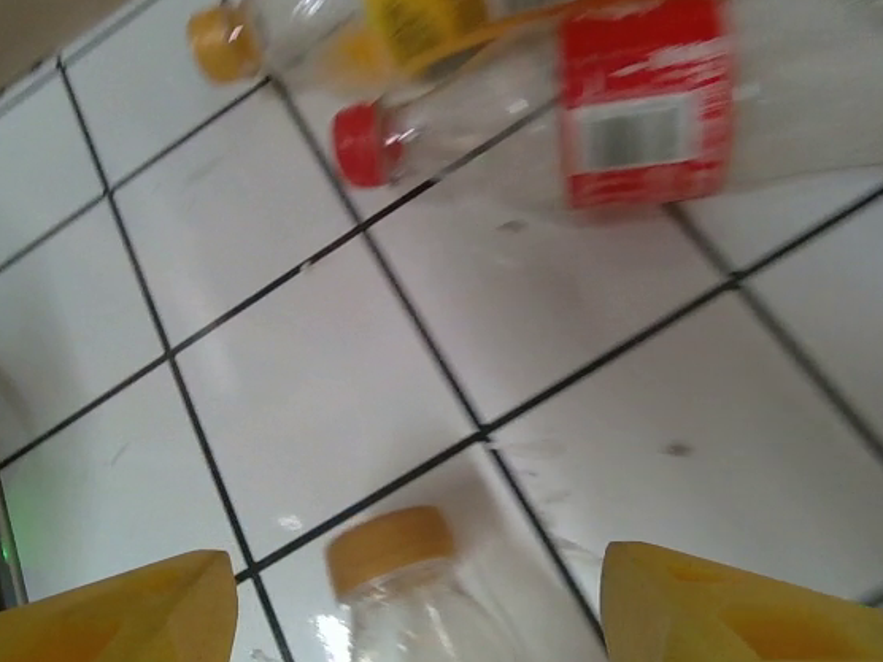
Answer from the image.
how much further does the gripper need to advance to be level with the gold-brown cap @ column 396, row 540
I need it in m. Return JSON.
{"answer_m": 0.069}
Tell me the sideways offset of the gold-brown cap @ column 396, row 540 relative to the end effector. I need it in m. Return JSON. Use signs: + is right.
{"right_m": -0.004}
